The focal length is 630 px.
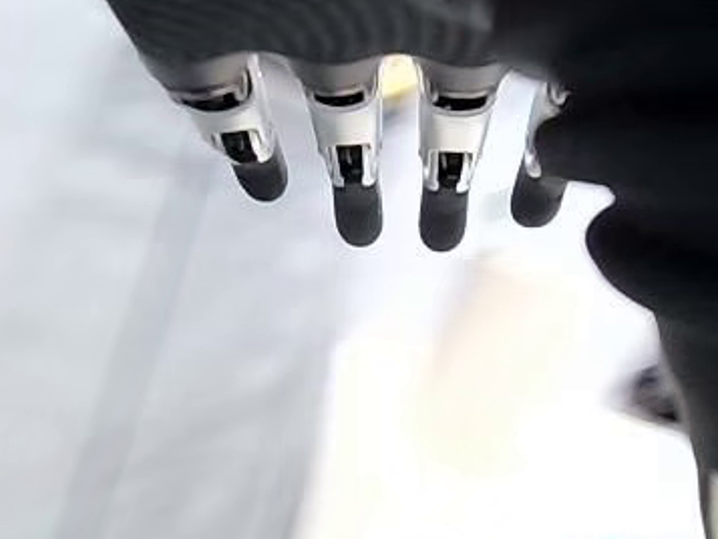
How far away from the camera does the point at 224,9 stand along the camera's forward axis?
9.3 cm

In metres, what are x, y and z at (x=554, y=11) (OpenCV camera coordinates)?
(0.018, -0.024, 0.059)

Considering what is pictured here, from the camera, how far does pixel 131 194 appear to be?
2.290 ft

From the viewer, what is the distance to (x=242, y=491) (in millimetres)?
734

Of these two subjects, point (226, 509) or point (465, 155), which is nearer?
point (465, 155)

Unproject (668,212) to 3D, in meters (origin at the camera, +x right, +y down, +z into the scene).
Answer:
(0.033, -0.006, 0.066)

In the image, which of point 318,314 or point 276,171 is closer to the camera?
point 276,171

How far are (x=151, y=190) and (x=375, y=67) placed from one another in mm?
605

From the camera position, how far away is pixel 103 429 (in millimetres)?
731

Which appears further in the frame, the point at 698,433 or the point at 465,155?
the point at 465,155

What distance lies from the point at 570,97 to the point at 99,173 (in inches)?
27.28

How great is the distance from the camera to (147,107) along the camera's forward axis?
68.6 cm

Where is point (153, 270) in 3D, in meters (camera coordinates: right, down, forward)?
(-0.219, 0.002, 0.707)

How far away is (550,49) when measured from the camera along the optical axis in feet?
0.22

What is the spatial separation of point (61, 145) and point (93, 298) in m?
0.16

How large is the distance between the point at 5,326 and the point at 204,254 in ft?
0.75

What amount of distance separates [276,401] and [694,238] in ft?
2.25

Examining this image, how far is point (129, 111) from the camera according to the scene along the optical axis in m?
0.69

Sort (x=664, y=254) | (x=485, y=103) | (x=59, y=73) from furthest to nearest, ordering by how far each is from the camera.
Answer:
(x=59, y=73) > (x=485, y=103) > (x=664, y=254)

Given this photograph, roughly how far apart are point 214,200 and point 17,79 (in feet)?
0.73

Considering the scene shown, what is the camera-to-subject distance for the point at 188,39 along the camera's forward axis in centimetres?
10.4

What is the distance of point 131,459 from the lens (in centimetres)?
73.5

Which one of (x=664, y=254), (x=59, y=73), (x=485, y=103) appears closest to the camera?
(x=664, y=254)
